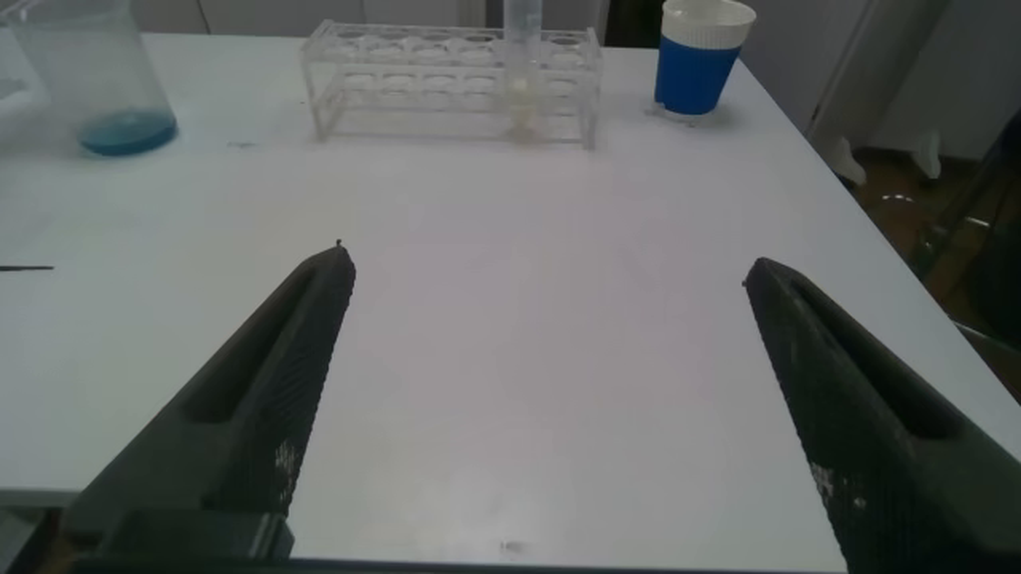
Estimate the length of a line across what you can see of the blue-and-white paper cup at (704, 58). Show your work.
Physical size ≈ 6.5 cm
Opposite edges: (659, 54), (735, 61)
Apparent size = √((735 − 659)² + (61 − 54)²) = 76 px
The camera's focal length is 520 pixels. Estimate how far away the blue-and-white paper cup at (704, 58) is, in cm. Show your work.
Depth = focal length × physical size ÷ apparent size = 520 × 6.5 ÷ 76 = 44.5 cm
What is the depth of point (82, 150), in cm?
42.3
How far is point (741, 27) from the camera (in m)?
0.424
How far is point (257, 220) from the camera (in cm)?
36.0
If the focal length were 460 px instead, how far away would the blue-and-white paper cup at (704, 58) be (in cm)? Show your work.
Depth = focal length × physical size ÷ apparent size = 460 × 6.5 ÷ 76 = 39.3 cm
